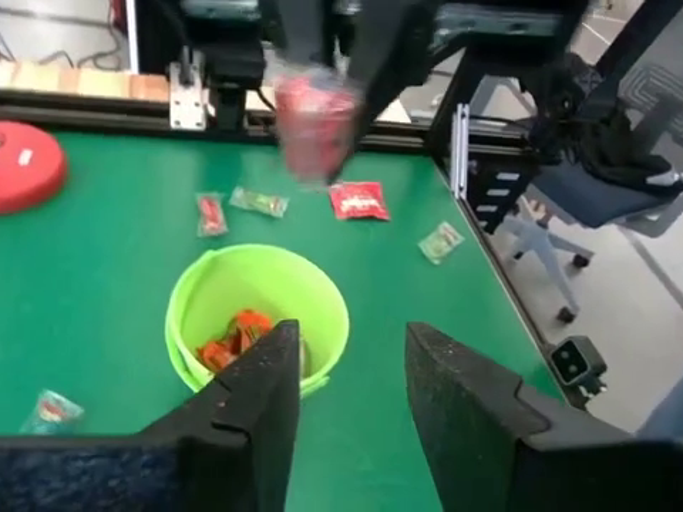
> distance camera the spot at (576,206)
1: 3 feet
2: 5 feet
2: 5 feet
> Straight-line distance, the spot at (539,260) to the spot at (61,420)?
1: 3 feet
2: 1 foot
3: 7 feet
3: 7 feet
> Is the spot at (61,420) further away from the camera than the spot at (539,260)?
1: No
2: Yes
1: No
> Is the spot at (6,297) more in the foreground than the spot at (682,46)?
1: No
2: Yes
2: Yes
